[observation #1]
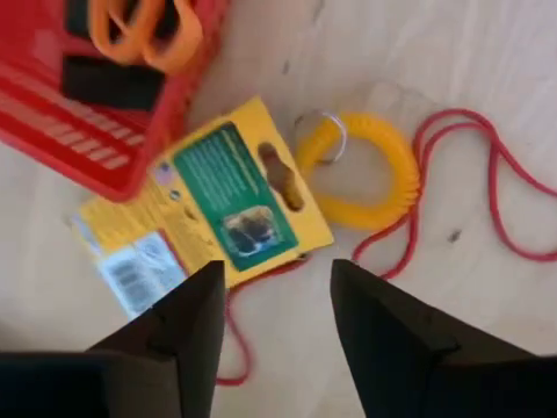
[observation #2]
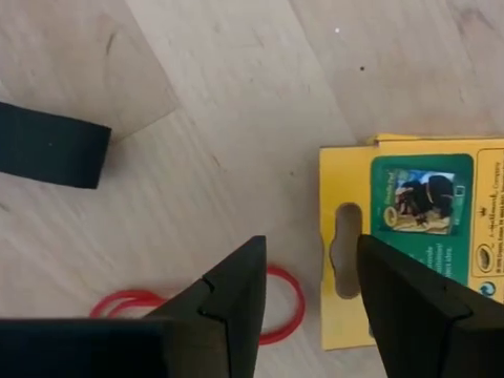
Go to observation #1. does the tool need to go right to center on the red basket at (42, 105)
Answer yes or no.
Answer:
no
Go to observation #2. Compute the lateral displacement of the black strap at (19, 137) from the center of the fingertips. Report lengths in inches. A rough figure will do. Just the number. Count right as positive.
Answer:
-3
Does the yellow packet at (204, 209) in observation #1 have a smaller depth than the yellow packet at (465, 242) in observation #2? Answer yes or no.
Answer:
no
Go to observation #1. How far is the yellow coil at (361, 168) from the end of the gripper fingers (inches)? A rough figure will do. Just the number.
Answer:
3
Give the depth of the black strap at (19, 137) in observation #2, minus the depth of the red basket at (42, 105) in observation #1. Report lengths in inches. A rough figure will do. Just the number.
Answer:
-2
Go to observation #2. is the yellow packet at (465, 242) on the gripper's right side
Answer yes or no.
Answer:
yes
